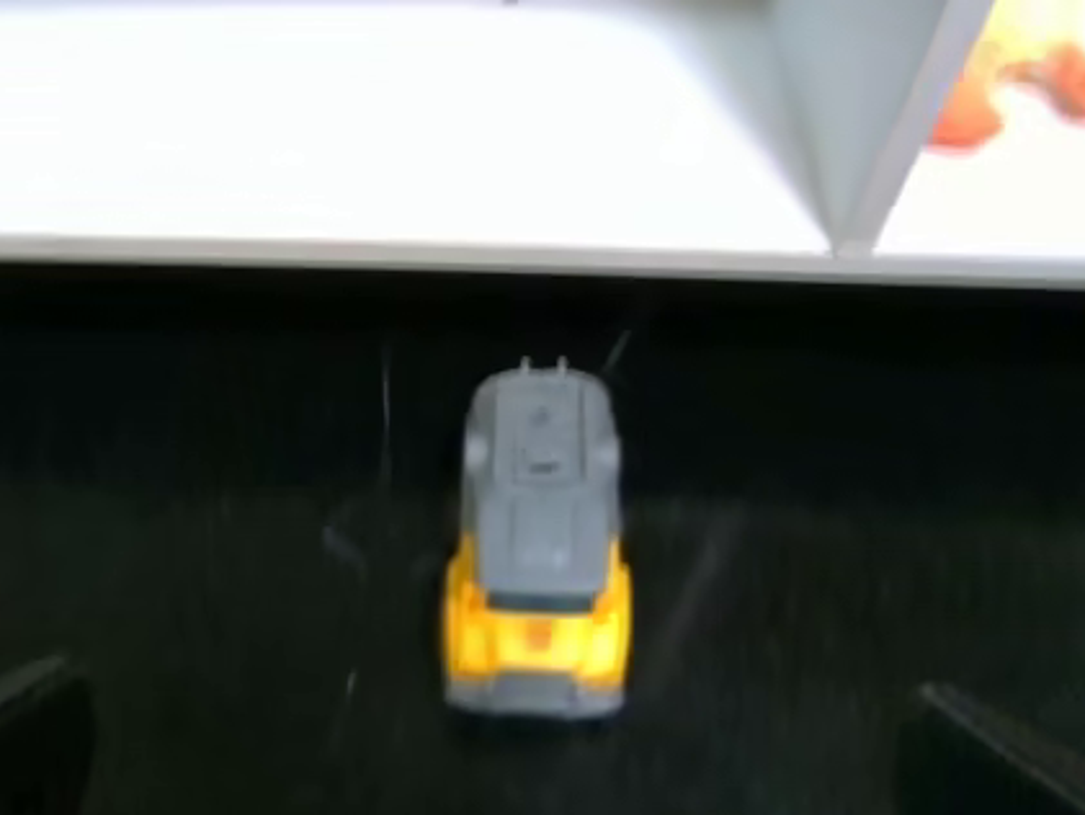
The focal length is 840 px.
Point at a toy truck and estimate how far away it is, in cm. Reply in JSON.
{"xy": [534, 571], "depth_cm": 24.0}
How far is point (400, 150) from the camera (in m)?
0.31
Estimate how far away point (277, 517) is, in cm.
33.3
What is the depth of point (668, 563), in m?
0.32
